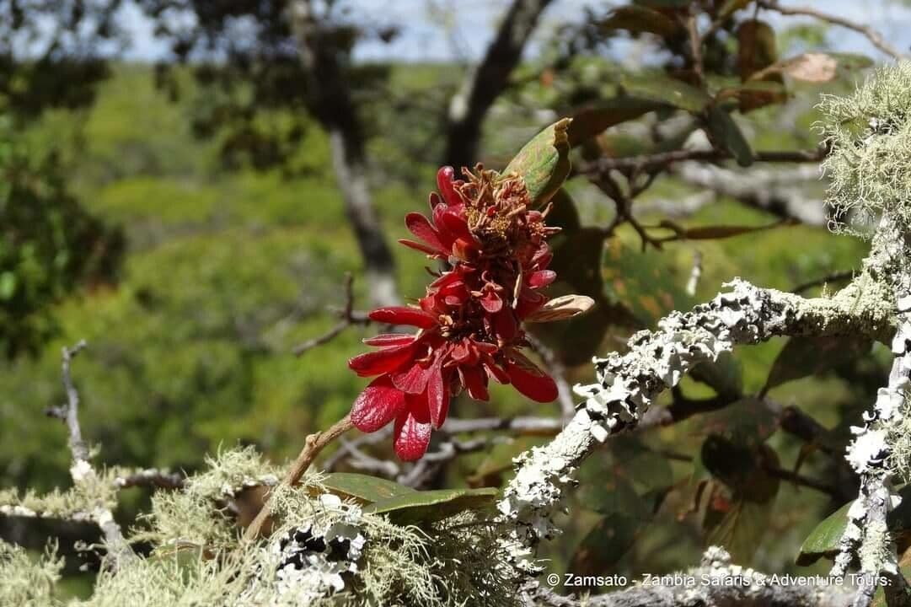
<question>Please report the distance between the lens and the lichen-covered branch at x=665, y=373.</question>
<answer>About 38.3 cm.</answer>
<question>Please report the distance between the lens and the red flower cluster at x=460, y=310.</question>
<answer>About 38.3 cm.</answer>
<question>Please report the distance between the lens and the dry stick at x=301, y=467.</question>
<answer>About 38.9 cm.</answer>
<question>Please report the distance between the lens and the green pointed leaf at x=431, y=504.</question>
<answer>About 37.2 cm.</answer>
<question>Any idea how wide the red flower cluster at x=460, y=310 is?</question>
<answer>I'd say 5.6 cm.</answer>
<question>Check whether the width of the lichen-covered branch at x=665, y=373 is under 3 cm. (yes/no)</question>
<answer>Yes</answer>
